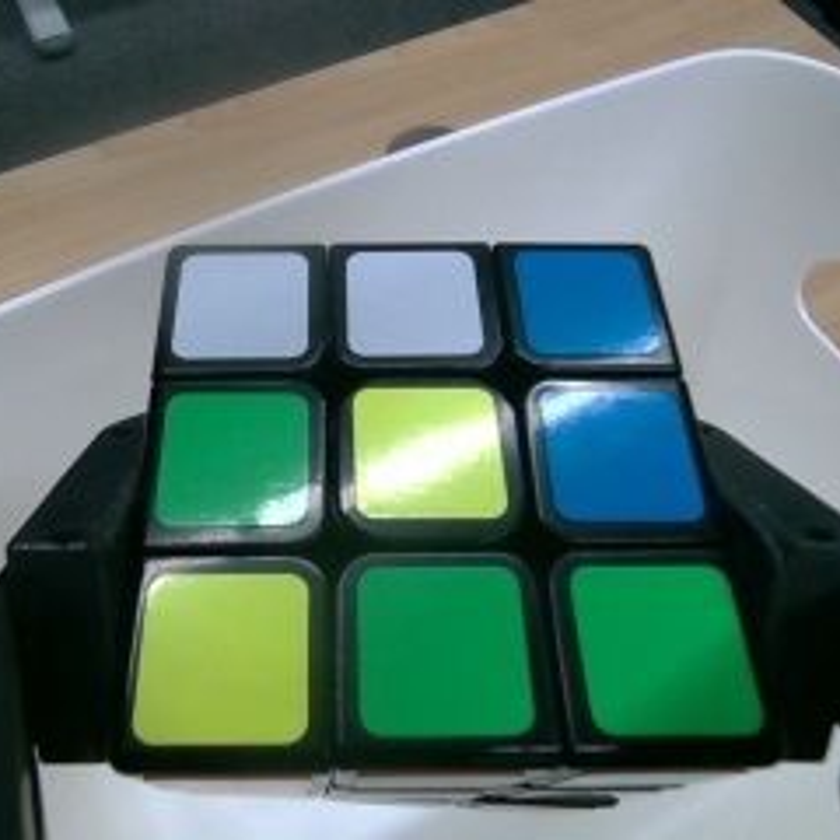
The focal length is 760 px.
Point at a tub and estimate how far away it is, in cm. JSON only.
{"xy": [810, 194], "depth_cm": 20.5}
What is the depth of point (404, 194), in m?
0.178
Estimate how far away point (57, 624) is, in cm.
7.0
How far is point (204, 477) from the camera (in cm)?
8.0
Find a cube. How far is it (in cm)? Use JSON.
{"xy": [432, 502], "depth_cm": 7.9}
